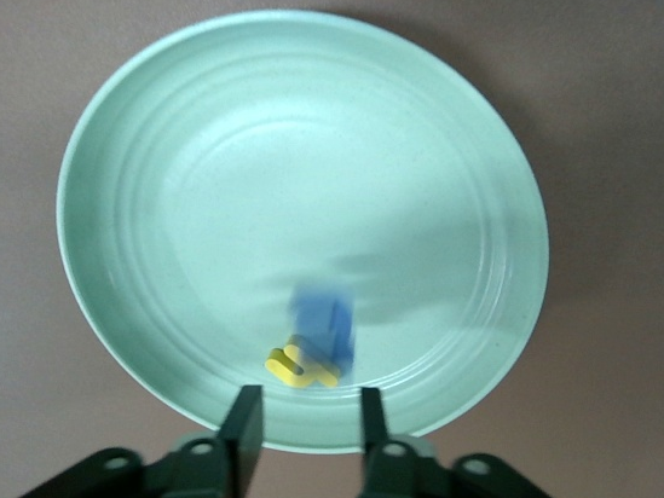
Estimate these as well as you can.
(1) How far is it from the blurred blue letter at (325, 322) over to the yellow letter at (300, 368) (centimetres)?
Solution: 3.0 centimetres.
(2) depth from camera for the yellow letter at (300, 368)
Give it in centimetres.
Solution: 23.3 centimetres.
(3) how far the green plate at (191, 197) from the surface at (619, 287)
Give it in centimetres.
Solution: 19.3 centimetres.
